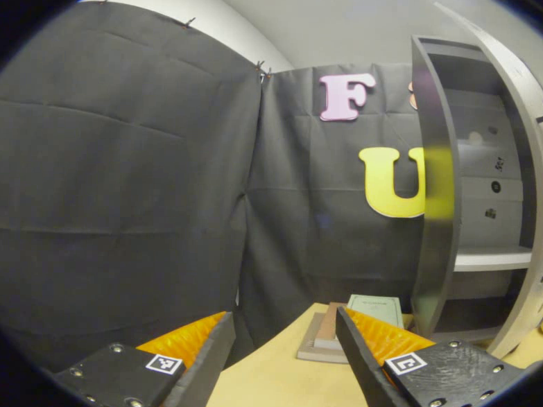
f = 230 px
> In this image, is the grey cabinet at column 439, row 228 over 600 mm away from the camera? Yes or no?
no
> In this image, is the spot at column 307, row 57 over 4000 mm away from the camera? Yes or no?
no
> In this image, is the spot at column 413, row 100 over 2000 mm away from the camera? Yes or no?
no
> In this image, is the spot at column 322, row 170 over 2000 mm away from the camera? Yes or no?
no
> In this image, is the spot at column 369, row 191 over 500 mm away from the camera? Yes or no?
yes
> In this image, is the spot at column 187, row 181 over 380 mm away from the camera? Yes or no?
yes
